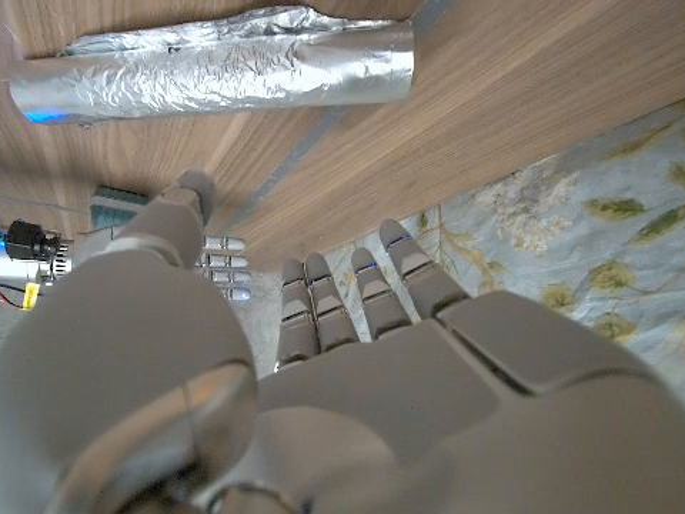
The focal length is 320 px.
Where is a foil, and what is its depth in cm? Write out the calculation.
Location: (274, 57)
Endpoints: (10, 76), (413, 49)
Apparent size = sqrt((413 - 10)^2 + (76 - 49)^2) = 404 px
Actual size ≈ 29.9 cm
Distance from the camera = focal length * actual size / apparent size = 320 * 29.9 / 404 = 23.7 cm
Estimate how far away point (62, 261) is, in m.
0.337
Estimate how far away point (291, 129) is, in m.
0.335
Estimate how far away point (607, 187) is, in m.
0.313
